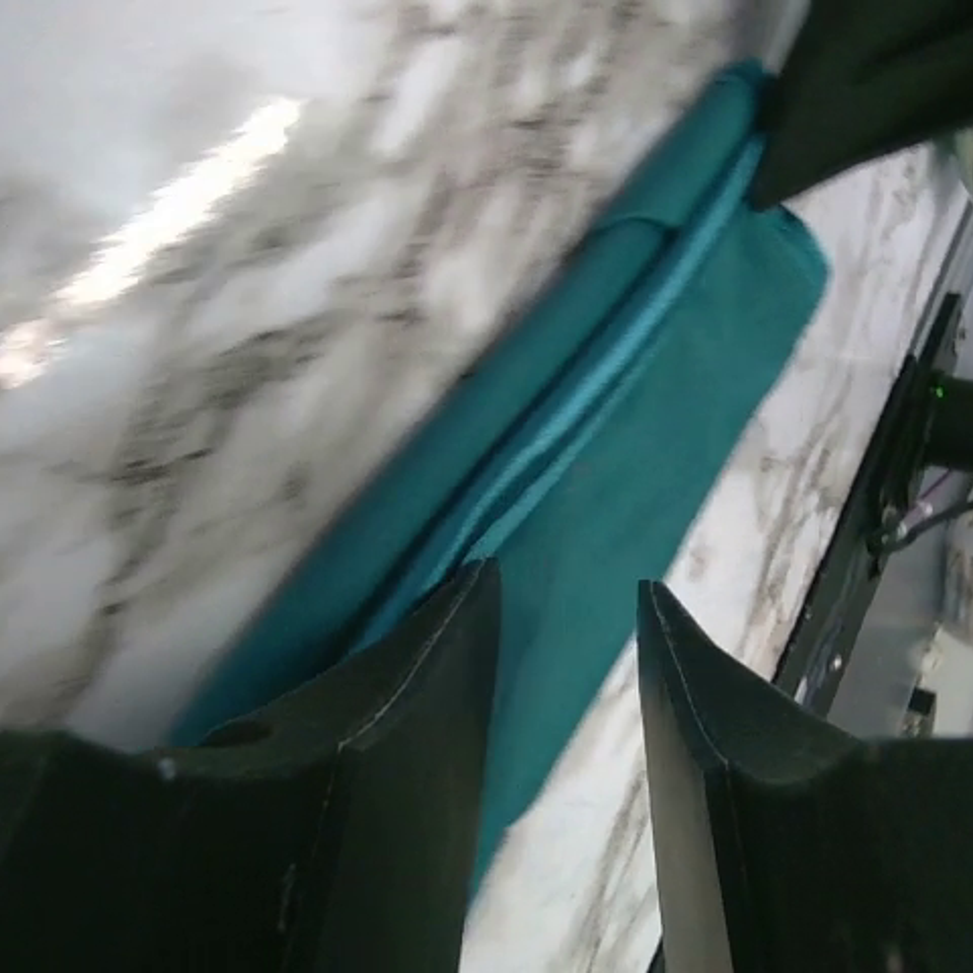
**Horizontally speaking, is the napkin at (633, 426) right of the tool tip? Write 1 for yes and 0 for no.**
1

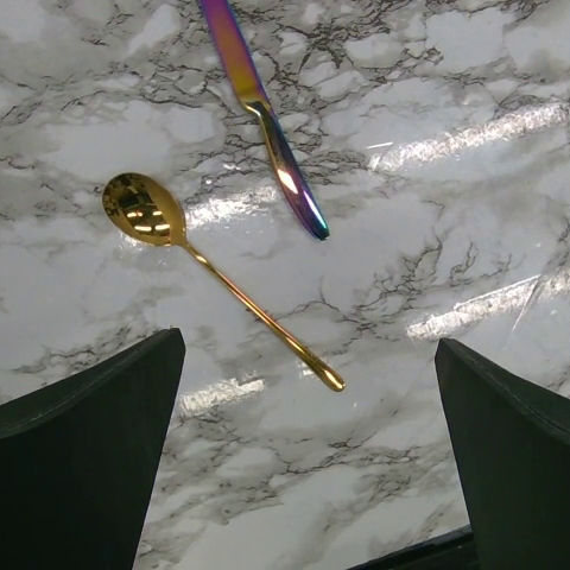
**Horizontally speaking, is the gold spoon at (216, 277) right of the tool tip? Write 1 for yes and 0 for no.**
0

